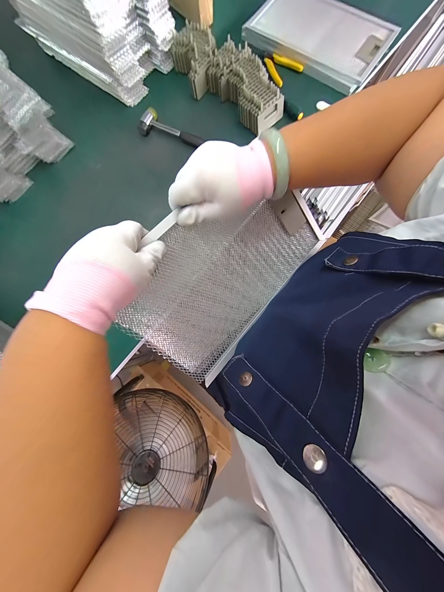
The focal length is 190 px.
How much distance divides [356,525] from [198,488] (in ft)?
2.405

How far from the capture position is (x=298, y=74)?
473 mm

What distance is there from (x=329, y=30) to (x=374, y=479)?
944mm

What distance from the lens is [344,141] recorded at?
0.205 meters

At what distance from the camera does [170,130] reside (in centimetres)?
44.5

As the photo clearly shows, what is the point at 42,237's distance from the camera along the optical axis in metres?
0.468

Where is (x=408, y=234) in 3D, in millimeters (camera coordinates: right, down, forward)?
(195, -64, 194)

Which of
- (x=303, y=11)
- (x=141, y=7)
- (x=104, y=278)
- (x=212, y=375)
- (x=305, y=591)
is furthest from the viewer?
(x=303, y=11)

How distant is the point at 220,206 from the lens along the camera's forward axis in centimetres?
21.8

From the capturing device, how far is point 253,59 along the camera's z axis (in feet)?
1.386

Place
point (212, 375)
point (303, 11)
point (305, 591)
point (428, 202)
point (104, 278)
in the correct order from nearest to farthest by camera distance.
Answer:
point (305, 591)
point (104, 278)
point (428, 202)
point (212, 375)
point (303, 11)

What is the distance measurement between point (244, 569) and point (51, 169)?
0.714 m

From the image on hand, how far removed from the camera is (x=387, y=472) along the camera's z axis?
0.341 feet

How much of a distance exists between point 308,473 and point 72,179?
0.685 metres

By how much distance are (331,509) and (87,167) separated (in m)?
0.697

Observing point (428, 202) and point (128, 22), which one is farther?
point (128, 22)

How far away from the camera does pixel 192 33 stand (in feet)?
1.443

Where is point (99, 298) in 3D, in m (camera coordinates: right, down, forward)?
(-0.098, 0.002, 0.149)

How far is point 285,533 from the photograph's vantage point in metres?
0.107

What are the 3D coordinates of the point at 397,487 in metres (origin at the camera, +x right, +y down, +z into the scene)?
(0.092, 0.101, 0.098)

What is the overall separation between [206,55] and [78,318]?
654mm

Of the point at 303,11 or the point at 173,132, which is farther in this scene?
the point at 303,11

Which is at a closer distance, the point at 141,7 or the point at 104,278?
the point at 104,278
